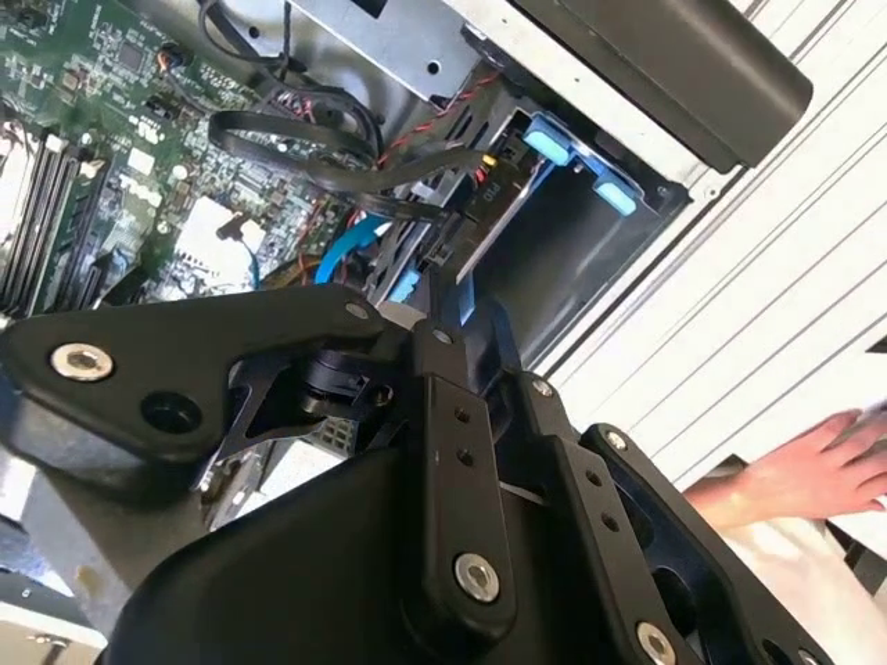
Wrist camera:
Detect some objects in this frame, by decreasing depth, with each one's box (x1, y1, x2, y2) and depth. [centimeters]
green motherboard: [0, 0, 348, 317], 33.6 cm
blue cable: [315, 215, 388, 284], 25.6 cm
black flat cable: [208, 111, 484, 194], 19.0 cm

